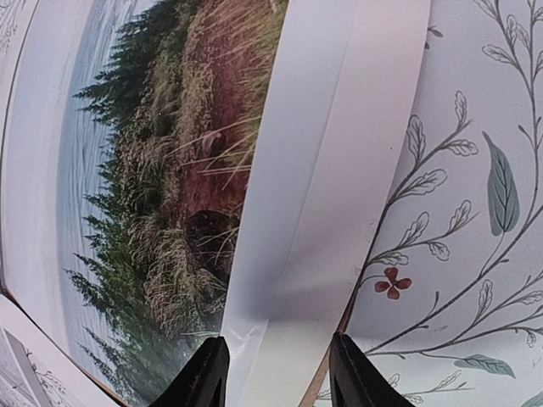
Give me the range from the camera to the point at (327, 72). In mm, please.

88 mm

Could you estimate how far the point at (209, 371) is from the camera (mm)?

74 mm

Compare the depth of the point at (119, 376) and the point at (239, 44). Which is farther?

The point at (119, 376)

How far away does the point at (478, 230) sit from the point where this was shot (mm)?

81 mm

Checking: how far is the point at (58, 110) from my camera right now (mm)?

137 mm

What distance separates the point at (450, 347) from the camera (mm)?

87 mm

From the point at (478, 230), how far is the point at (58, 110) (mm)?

219 mm

